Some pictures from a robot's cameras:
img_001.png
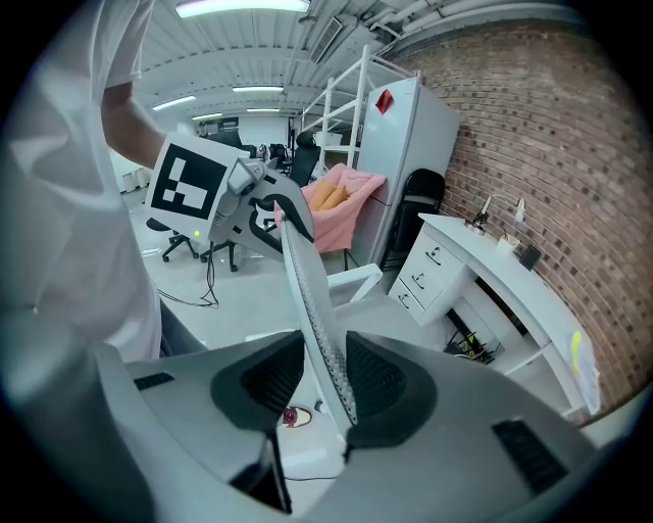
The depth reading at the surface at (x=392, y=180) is 0.90m.
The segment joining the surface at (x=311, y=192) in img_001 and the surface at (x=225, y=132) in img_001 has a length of 0.99m.
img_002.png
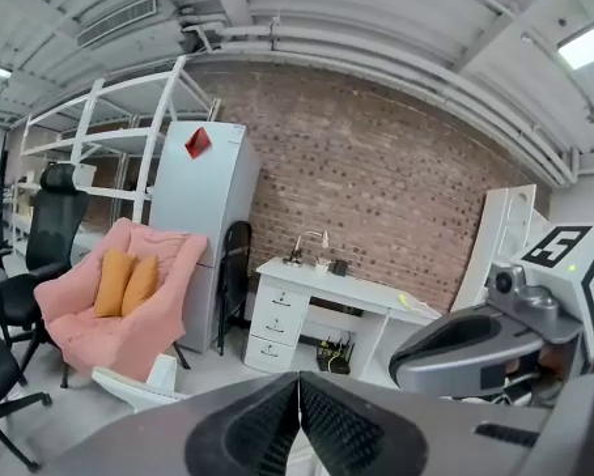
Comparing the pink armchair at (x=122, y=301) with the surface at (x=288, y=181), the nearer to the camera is the pink armchair at (x=122, y=301).
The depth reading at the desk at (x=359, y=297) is 1.09m.
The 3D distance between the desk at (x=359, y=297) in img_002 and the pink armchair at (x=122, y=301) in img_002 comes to 1.28m.
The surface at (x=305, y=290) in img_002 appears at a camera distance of 1.14m.
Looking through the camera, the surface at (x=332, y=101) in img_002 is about 1.61m away.
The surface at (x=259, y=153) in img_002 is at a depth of 1.67m.
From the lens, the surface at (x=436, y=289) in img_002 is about 1.60m away.
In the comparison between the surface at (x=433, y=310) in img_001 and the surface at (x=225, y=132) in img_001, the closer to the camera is the surface at (x=433, y=310) in img_001.
